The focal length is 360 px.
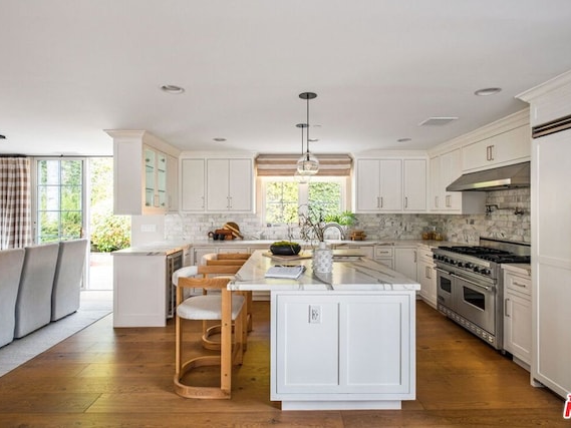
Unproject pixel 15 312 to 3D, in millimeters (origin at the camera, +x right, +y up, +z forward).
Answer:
(-2820, -1029, 3800)

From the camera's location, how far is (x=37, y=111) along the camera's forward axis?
359 centimetres

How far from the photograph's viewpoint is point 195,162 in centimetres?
568

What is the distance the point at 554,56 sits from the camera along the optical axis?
2.22 meters

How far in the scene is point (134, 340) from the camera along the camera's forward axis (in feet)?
12.6

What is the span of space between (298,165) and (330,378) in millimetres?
1844

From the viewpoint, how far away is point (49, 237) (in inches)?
248

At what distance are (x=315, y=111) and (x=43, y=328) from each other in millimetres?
3955

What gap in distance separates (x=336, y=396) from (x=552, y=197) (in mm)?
2067

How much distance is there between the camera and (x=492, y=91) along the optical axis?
288cm

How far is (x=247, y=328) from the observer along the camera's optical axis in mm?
3954

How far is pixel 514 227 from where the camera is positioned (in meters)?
4.02

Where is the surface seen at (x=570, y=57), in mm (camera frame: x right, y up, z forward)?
(1788, 982, 2226)

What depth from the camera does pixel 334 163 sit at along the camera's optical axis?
584cm

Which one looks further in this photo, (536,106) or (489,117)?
(489,117)

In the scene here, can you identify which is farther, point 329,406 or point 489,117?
point 489,117

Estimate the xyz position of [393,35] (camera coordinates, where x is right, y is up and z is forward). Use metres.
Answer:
(0.61, 1.00, 1.99)

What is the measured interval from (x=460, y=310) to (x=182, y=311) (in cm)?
306

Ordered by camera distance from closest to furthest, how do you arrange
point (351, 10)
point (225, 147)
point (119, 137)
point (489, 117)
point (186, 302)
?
point (351, 10), point (186, 302), point (489, 117), point (119, 137), point (225, 147)

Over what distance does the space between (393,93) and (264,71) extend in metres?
1.14

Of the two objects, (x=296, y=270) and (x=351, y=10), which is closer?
(x=351, y=10)

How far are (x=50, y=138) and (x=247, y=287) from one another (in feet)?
13.6

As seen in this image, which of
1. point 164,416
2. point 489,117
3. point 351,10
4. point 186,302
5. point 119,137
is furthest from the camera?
point 119,137
